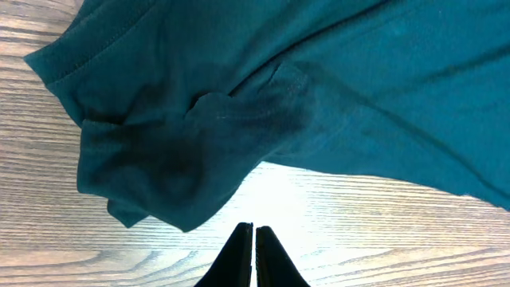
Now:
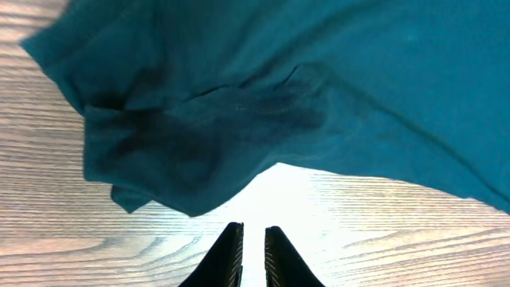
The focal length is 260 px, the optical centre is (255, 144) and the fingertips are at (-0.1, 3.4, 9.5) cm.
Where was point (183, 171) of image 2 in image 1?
[170, 186]
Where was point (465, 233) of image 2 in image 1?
[460, 252]
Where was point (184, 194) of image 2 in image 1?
[171, 209]
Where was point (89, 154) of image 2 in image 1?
[83, 167]
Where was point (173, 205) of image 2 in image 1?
[164, 219]
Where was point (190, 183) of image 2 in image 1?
[176, 198]
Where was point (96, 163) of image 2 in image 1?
[89, 176]
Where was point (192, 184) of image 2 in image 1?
[178, 199]
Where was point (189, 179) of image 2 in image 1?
[175, 194]
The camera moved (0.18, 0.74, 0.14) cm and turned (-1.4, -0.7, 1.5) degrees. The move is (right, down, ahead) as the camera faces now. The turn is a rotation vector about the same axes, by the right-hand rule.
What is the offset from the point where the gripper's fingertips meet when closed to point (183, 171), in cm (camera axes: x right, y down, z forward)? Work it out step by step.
Match in image 1: (170, 186)
Lens distortion: small
Corrected for the turn = (170, 186) rotated by (1.4, 0.7, -1.5) degrees = (175, 182)
Shift in y = 182 − 171 = 11 px
Pixels from centre = 182 − 144 = 38 px
Depth = (focal length × move down − pixels from centre × move ahead) ÷ shift = (260 × 0.74 − 38 × 0.14) ÷ 11 = (192.4 − 5.32) ÷ 11 = 187.08 ÷ 11 = 17.0 cm
Right of the camera = (x − centre x) × depth ÷ focal length = (183 − 255) × 17.0 ÷ 260 = -4.7 cm
Down from the camera = (y − centre y) × depth ÷ focal length = (171 − 144) × 17.0 ÷ 260 = 1.8 cm
Offset = (right, down, depth) − fingertips = (-4.7, 1.8, 17.0) − (-0.1, 3.4, 9.5) = (-4.6, -1.6, 7.5) cm
Would closing now pinch that exact spot? no
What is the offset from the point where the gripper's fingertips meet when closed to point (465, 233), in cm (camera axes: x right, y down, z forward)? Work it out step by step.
Match in image 1: (460, 252)
Lens distortion: small
Corrected for the turn = (460, 252) rotated by (1.4, 0.7, -1.5) degrees = (466, 240)
Shift in y = 240 − 233 = 7 px, too small to triangulate
Depth by eye ≈ 25.2 cm
Right of the camera ≈ 20.6 cm
Down from the camera ≈ 8.7 cm
Offset = (right, down, depth) − fingertips = (20.6, 8.7, 25.2) − (-0.1, 3.4, 9.5) = (20.7, 5.3, 15.7) cm
Would closing now pinch that exact spot? no
